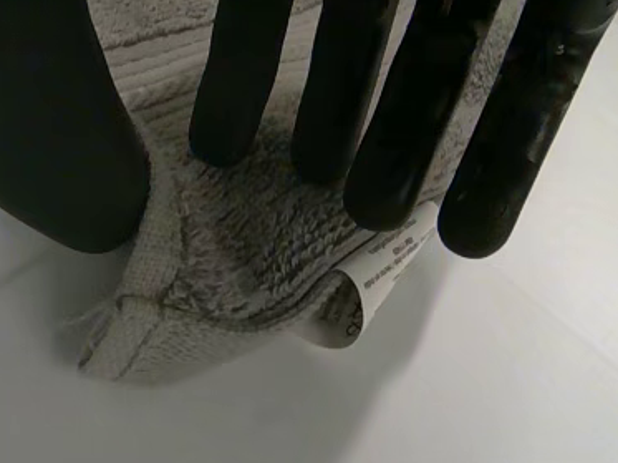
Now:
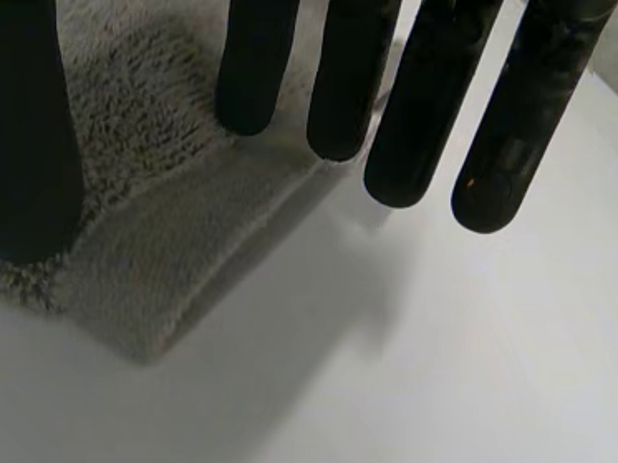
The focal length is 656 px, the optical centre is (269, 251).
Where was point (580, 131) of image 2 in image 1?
out of view
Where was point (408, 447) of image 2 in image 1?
out of view
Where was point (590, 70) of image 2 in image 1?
out of view
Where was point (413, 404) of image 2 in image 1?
out of view
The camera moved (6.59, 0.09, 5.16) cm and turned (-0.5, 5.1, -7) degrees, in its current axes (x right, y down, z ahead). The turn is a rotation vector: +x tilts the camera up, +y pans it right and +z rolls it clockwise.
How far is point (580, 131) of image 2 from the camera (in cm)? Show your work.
Same point in image 1: out of view, so can't triangulate
Depth ≈ 41.0 cm
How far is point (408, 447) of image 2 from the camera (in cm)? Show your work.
Same point in image 1: out of view, so can't triangulate
Depth ≈ 15.4 cm
